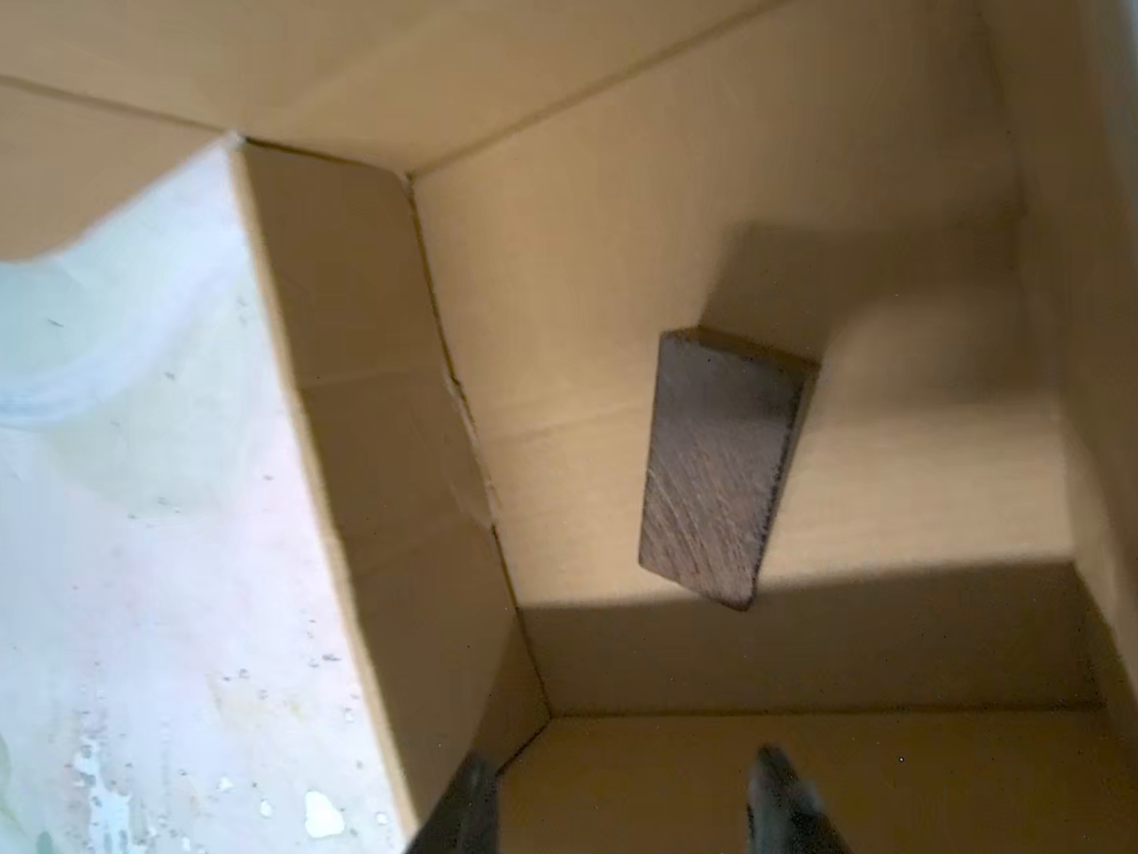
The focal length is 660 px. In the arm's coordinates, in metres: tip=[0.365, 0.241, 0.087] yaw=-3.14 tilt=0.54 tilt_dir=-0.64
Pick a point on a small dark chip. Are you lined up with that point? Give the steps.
Small dark chip: at (726, 465)
Where the gripper would land: (738, 584)
Gap right in the picture ≈ -0.003 m
Gap up in the picture ≈ 0.028 m
Picture right, in the arm's axes = (cos(yaw), sin(yaw)) = (cos(-3.14), sin(-3.14)) = (-1.000, -0.002)
Picture up, in the arm's axes = (-sin(yaw), cos(yaw)) = (0.002, -1.000)
Move = gap right × picture right + gap up × picture up = -0.003 × (-1.000, -0.002) + 0.028 × (0.002, -1.000) = (0.003, -0.028) m
New position = tip + move = (0.365, 0.241) + (0.003, -0.028) = (0.368, 0.213) m
Distance to move = √(0.003² + (-0.028)²) = 0.028 m
Lined up (within 0.02 m)? 0.028 ≥ 0.02, so no
